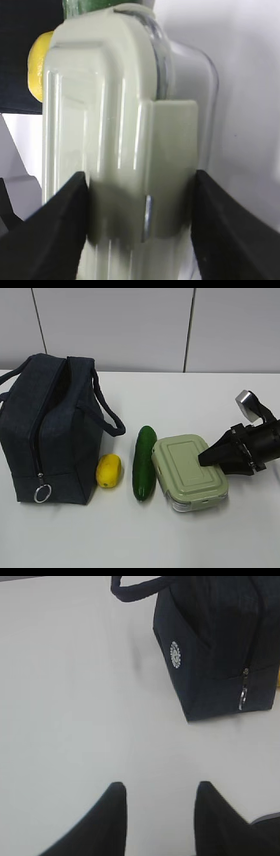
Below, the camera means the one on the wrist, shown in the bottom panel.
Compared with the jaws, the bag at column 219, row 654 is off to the right.
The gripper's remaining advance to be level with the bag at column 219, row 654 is 25.2 cm.
